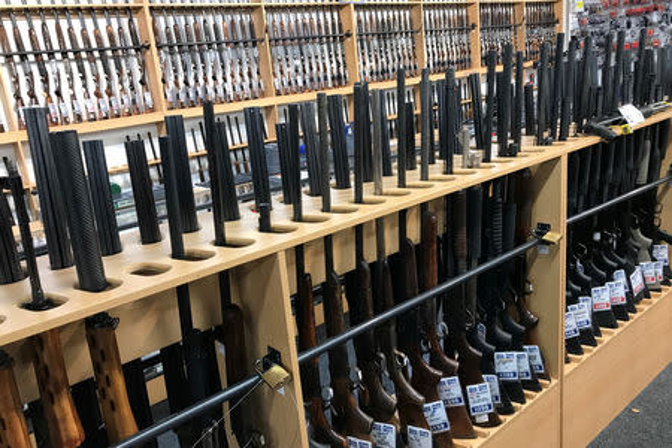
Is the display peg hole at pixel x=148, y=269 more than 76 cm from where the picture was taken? Yes.
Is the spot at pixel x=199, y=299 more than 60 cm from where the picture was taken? Yes.
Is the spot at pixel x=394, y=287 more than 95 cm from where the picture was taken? Yes.
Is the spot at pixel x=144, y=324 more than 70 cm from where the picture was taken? Yes.
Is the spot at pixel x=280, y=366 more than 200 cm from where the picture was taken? No.
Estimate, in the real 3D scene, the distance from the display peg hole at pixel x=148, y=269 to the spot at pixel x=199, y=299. Estimated: 19.3 cm.
